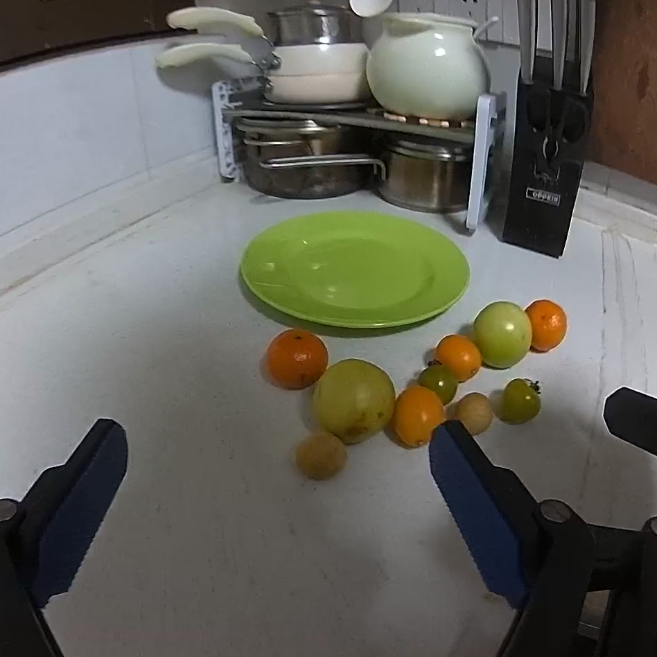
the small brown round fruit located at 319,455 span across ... 2.8 cm.
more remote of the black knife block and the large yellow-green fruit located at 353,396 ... The black knife block.
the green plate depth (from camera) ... 41.6 cm.
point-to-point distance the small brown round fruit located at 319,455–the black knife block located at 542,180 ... 40.2 cm.
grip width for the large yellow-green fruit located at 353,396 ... 4.7 cm.
